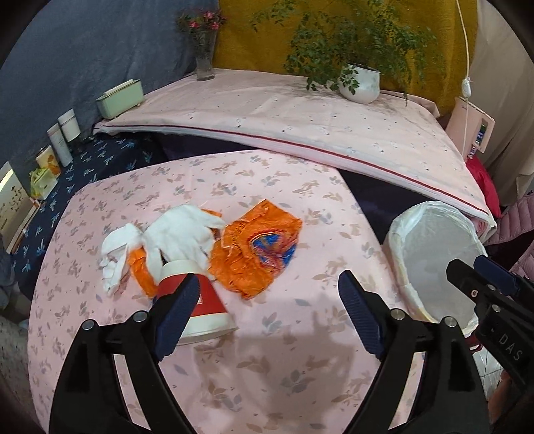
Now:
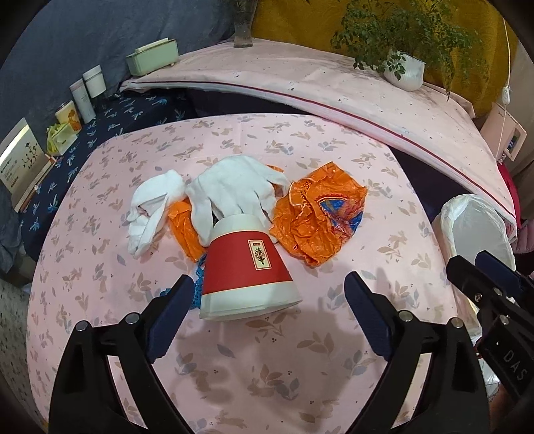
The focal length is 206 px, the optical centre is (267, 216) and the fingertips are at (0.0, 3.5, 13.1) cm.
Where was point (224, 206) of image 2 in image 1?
[170, 251]
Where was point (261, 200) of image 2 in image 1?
[201, 244]
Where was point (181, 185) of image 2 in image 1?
[136, 236]
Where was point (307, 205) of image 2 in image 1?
[235, 247]
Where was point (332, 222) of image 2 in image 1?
[261, 258]
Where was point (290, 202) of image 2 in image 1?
[222, 245]
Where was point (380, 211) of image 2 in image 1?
[318, 239]
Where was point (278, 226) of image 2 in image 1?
[215, 266]
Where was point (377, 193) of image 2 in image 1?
[316, 222]
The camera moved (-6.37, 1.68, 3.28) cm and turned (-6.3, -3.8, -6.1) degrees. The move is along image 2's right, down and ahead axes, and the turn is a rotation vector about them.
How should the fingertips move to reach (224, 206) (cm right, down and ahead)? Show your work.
In image 1: (170, 251)
Lens distortion: too large to triangulate
Depth by eye ≈ 21.3 cm
Right of the camera = (x − centre x) × depth ÷ focal length = (224 − 267) × 21.3 ÷ 206 = -4.4 cm
Down from the camera = (y − centre y) × depth ÷ focal length = (206 − 216) × 21.3 ÷ 206 = -1.0 cm
Offset = (right, down, depth) − fingertips = (-4.4, -1.0, 21.3) − (0.0, 3.5, 13.1) = (-4.4, -4.5, 8.2) cm
Would the fingertips close on that exact spot? no
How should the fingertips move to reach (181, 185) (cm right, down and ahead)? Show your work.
In image 1: (136, 236)
Lens distortion: too large to triangulate
Depth by eye ≈ 21.6 cm
Right of the camera ≈ -9.7 cm
Down from the camera ≈ -3.5 cm
Offset = (right, down, depth) − fingertips = (-9.7, -3.5, 21.6) − (0.0, 3.5, 13.1) = (-9.7, -7.0, 8.5) cm
Would the fingertips close on that exact spot? no
